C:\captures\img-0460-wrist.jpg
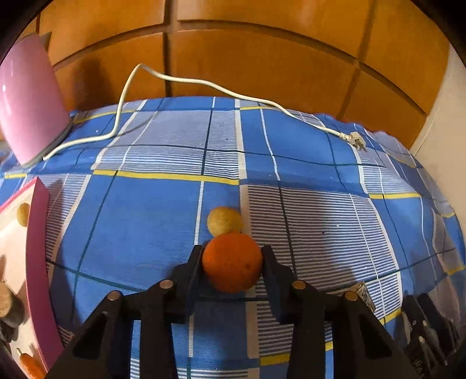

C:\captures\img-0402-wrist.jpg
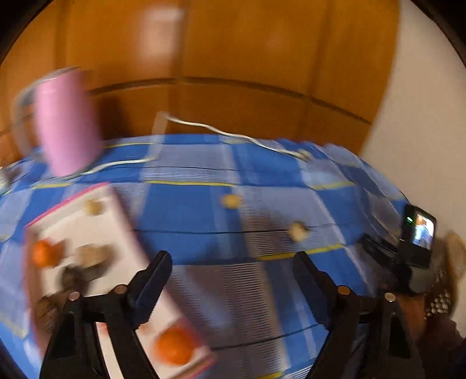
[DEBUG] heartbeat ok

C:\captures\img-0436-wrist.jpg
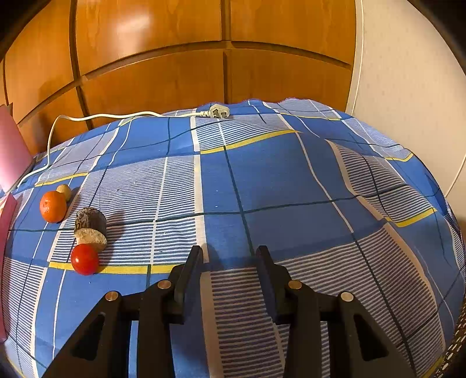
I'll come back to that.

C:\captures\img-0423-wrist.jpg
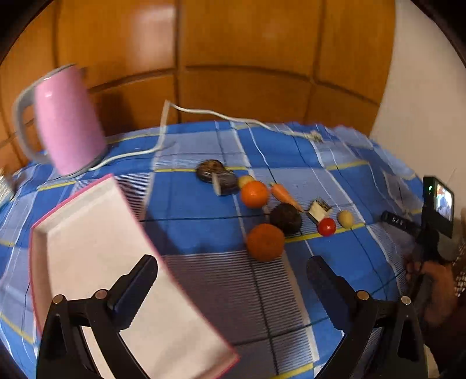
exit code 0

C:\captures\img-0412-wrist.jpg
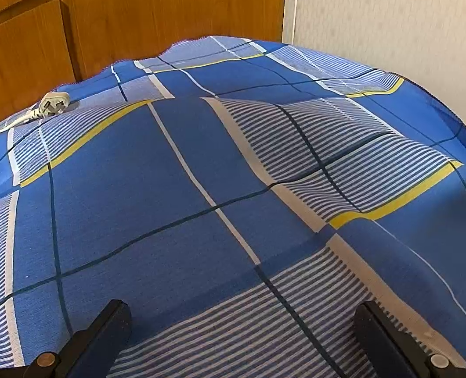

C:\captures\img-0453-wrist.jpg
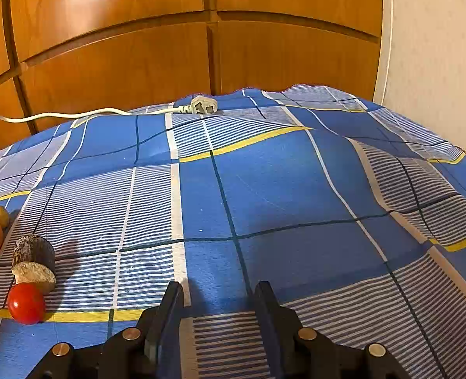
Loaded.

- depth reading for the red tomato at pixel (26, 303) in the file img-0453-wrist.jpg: 3.3 inches
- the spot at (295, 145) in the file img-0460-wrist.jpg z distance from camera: 8.9 inches
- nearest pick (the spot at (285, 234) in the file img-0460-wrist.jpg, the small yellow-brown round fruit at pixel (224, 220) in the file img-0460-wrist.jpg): The small yellow-brown round fruit at pixel (224, 220) in the file img-0460-wrist.jpg
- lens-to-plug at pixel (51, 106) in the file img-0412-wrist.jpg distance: 9.6 inches
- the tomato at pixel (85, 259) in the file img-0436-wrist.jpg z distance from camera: 3.9 inches
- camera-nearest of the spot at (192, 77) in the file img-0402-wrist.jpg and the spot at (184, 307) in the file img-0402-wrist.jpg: The spot at (184, 307) in the file img-0402-wrist.jpg
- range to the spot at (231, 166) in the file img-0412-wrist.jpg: 7.0 inches
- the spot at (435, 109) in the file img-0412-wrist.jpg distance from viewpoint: 10.1 inches
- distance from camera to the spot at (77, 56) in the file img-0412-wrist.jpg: 13.0 inches
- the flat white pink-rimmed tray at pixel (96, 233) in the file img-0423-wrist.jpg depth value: 7.6 inches
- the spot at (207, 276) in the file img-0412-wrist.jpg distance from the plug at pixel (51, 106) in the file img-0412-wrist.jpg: 10.5 inches
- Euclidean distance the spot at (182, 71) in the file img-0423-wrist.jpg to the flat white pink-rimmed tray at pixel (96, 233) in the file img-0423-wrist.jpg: 16.5 inches
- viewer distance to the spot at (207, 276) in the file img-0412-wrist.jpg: 4.7 inches
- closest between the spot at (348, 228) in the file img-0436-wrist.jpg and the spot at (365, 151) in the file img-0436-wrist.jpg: The spot at (348, 228) in the file img-0436-wrist.jpg
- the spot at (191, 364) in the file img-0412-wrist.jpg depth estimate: 3.5 inches
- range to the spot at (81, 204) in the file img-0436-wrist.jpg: 6.6 inches
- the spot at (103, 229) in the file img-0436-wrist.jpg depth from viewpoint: 4.8 inches
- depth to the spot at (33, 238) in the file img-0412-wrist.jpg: 5.4 inches
